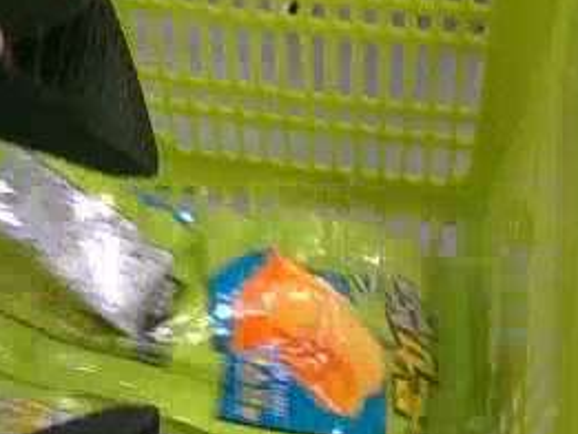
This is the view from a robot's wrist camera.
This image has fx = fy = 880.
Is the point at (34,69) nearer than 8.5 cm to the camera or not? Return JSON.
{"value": false}

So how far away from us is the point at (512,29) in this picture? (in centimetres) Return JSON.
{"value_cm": 38}

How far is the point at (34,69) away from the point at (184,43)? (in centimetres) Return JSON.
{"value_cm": 28}

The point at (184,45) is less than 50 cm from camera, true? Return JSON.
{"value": true}

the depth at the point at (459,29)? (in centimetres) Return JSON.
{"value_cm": 39}

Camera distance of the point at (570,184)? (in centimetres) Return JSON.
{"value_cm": 25}

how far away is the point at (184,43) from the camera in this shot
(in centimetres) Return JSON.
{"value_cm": 42}

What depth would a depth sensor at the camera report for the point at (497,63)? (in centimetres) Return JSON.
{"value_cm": 39}

